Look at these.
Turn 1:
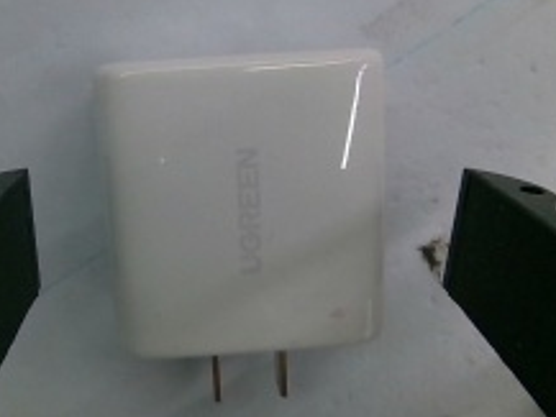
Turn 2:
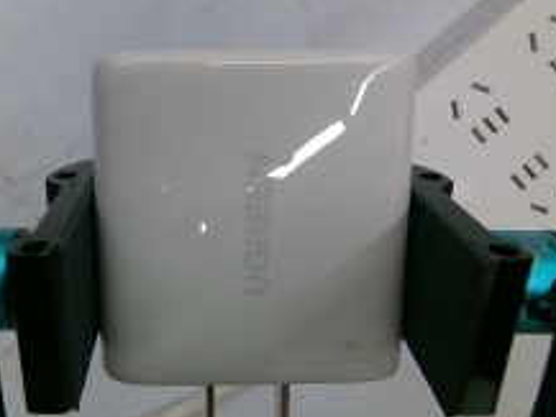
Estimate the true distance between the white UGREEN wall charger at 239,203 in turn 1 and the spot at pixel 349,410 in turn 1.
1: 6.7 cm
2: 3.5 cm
1
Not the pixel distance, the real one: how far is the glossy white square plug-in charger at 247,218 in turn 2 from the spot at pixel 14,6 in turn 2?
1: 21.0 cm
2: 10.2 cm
1
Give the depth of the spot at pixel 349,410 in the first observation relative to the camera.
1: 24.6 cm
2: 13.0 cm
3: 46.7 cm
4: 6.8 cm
2
